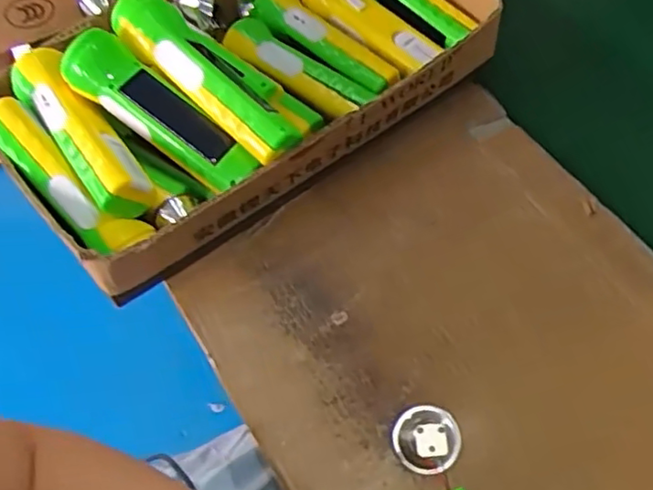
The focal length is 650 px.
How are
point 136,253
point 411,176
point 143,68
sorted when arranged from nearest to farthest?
point 136,253 < point 143,68 < point 411,176

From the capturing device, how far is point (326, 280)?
0.508m

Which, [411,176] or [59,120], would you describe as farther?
[411,176]

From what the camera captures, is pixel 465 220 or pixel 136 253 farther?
pixel 465 220

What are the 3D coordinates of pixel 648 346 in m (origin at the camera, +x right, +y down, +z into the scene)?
(0.235, 0.074, 0.470)

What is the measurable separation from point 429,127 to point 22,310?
1.397 meters

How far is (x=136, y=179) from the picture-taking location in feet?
1.534

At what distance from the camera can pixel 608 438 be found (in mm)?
444

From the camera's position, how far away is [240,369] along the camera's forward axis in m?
0.472

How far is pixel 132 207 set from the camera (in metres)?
0.475

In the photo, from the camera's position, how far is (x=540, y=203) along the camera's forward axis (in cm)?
53.8

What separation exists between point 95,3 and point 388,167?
0.306 m

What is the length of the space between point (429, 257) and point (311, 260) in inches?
3.74

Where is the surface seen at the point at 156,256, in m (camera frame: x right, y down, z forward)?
(-0.124, 0.008, 0.471)

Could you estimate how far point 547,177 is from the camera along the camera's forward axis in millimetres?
548

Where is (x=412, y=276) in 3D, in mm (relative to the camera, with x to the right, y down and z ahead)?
(68, 25, 511)

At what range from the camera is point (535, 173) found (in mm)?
551

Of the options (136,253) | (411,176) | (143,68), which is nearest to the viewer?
(136,253)

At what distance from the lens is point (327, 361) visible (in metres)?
0.472

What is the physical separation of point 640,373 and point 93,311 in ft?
4.705

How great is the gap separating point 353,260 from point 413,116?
0.510ft

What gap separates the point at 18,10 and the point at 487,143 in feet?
1.540
